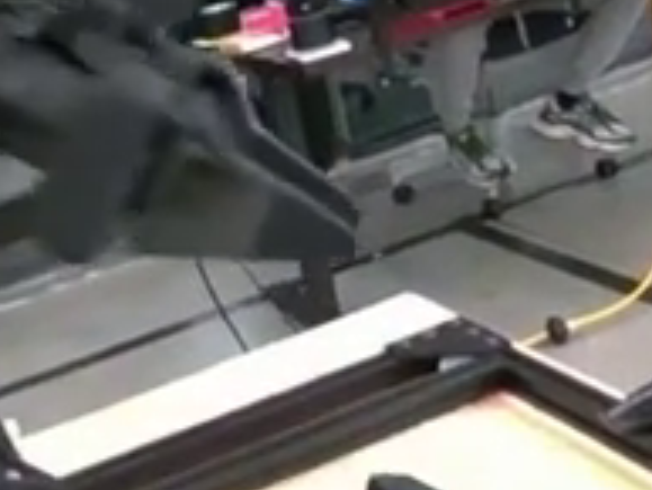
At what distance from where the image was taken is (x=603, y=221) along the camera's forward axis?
3281mm

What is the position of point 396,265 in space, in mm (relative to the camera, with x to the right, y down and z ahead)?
(187, 63, 3273)

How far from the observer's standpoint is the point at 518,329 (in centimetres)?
273.2

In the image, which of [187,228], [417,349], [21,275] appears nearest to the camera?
[187,228]

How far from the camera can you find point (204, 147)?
380 millimetres

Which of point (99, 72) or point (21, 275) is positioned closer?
point (99, 72)

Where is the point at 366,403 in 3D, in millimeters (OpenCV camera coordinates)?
(24, 104, 729)

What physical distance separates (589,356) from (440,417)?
1.90 m

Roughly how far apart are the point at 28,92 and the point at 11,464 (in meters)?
0.32

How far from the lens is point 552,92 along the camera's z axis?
377.8cm

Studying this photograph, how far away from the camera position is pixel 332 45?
2424 mm

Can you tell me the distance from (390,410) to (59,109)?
0.38 meters

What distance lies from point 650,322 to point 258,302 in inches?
40.28

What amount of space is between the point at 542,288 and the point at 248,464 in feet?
7.63

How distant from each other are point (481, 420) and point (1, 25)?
1.392 ft

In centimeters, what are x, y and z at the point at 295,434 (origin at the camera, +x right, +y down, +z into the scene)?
(-2.1, 12.1, 70.6)

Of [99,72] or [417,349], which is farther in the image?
[417,349]

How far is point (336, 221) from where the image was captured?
0.41 metres

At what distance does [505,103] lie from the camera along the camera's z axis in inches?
146.87

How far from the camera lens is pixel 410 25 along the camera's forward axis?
243.2 cm

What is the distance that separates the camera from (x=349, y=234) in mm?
415

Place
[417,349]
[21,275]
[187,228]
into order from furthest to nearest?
1. [21,275]
2. [417,349]
3. [187,228]
